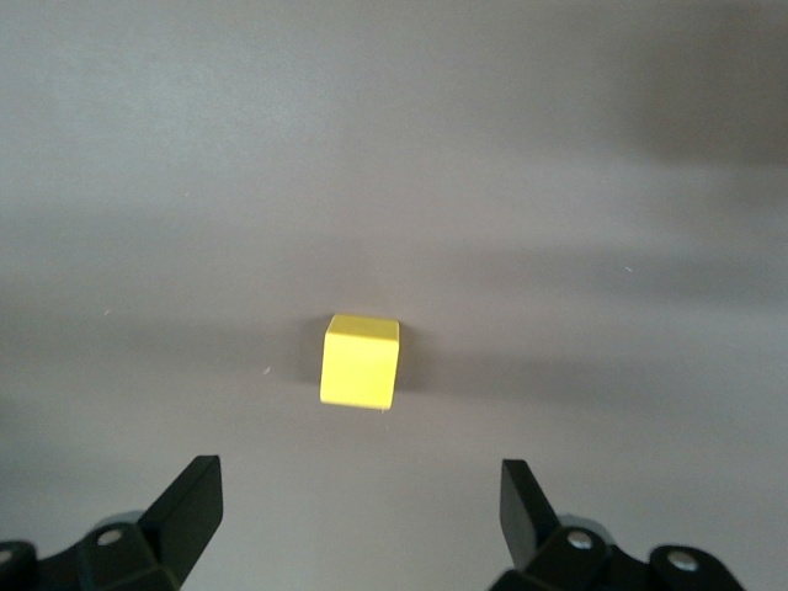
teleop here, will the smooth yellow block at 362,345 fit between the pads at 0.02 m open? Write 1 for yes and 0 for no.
0
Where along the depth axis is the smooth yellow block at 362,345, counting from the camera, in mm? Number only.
319
